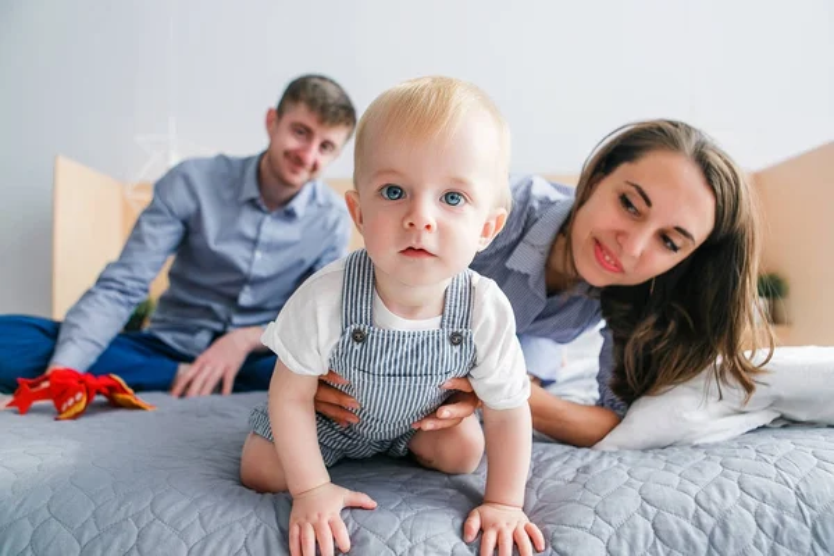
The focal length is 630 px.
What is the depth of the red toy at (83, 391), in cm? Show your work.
Opposite edges: (6, 407), (154, 407)
Physical size ≈ 26.0 cm
Size in pixels = 154 − 6 = 148 px
Depth = focal length × physical size / size in pixels = 630 × 26.0 / 148 = 110.7 cm
